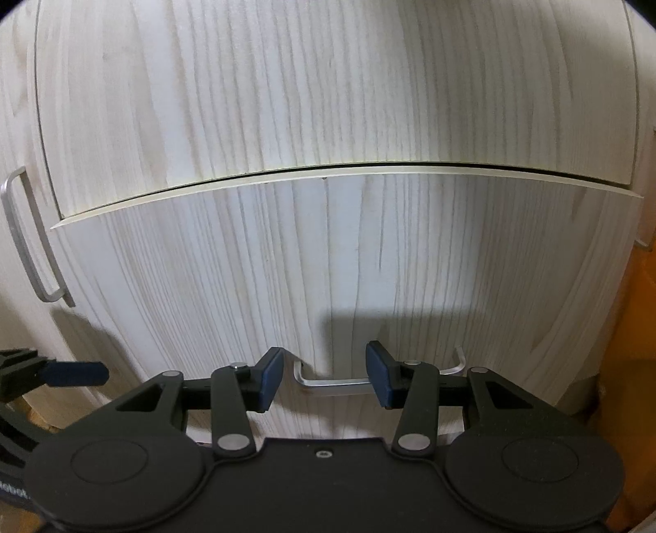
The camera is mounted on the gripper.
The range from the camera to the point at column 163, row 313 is 5.4 inches.
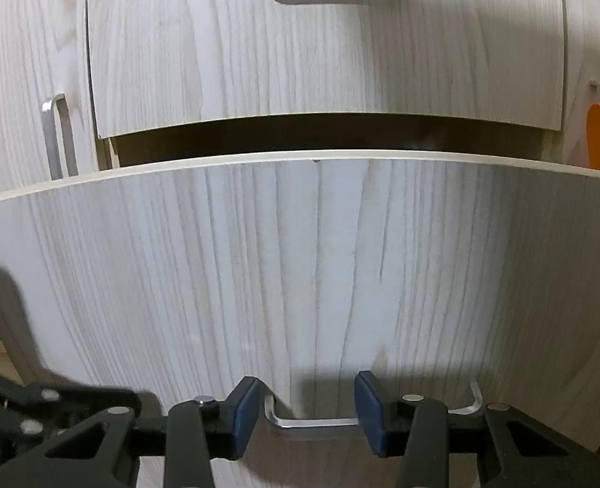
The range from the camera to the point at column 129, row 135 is 11.4 inches.
